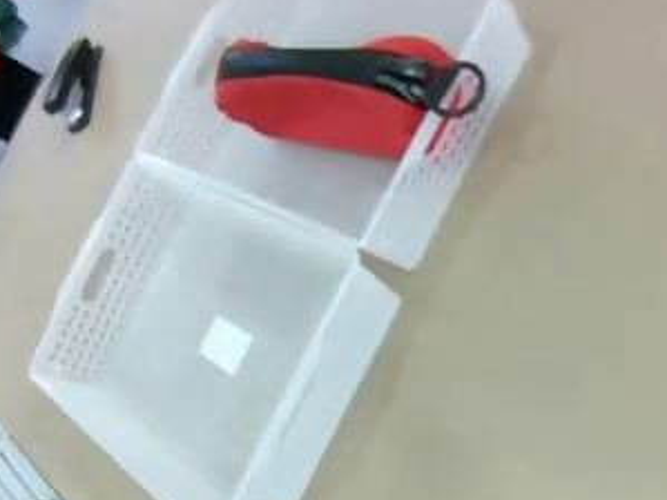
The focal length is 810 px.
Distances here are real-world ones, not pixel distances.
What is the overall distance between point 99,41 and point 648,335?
30.90 inches

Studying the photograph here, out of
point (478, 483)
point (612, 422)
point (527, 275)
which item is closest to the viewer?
point (612, 422)

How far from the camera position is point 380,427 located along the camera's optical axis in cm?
53.7

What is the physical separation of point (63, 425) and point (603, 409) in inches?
20.62

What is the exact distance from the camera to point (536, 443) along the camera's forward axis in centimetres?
46.8

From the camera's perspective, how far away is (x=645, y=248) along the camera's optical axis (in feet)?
1.55

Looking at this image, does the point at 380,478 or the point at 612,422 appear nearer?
the point at 612,422

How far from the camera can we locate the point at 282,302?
2.063 ft

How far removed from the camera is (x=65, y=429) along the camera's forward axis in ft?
2.44

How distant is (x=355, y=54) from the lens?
1.769 feet

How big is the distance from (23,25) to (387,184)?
1.57m

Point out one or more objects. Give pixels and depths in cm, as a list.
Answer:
- pouch [337, 94]: 58.1 cm

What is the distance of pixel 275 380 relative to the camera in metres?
0.60

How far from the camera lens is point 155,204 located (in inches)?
28.21

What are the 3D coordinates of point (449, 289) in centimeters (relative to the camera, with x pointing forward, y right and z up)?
(54.6, 7.8, -2.6)

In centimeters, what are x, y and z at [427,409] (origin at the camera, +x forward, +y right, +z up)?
(52.2, 6.1, -10.4)

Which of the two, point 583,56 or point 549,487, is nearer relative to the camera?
point 549,487

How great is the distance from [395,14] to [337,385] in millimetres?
312
